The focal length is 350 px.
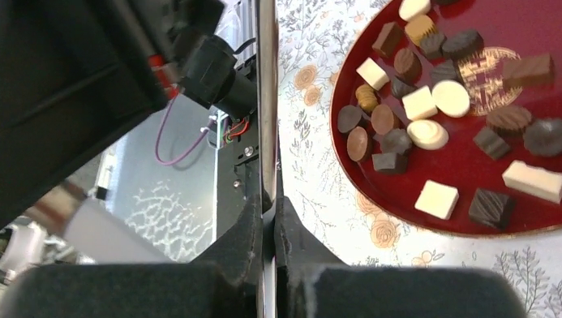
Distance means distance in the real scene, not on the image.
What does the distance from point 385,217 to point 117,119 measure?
0.887 ft

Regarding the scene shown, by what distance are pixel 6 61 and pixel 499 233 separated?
0.310m

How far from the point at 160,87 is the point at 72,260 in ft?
2.570

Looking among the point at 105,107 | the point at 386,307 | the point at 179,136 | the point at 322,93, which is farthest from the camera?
the point at 179,136

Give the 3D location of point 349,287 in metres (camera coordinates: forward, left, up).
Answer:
(0.033, -0.006, -0.012)

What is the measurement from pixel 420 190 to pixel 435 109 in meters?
0.078

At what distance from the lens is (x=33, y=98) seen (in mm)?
116

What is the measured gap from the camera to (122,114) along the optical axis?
14.6 cm

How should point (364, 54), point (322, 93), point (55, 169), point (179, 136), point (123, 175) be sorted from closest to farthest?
point (55, 169) → point (364, 54) → point (322, 93) → point (179, 136) → point (123, 175)

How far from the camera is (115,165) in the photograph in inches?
32.43

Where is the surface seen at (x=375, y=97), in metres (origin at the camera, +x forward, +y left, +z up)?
(0.389, -0.104, 0.068)

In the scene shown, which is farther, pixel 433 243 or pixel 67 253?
pixel 67 253

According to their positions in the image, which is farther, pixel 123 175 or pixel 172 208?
pixel 123 175

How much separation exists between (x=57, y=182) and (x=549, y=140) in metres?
0.308

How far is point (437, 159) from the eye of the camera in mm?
325

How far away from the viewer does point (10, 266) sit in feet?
2.751

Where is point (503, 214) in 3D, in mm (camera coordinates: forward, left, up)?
(265, -167, -42)

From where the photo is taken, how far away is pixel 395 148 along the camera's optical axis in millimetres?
337

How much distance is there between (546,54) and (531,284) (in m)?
0.180

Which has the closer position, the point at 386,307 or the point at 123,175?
the point at 386,307

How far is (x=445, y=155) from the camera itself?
0.321 metres

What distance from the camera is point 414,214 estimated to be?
0.313m

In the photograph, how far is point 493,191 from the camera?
284 millimetres
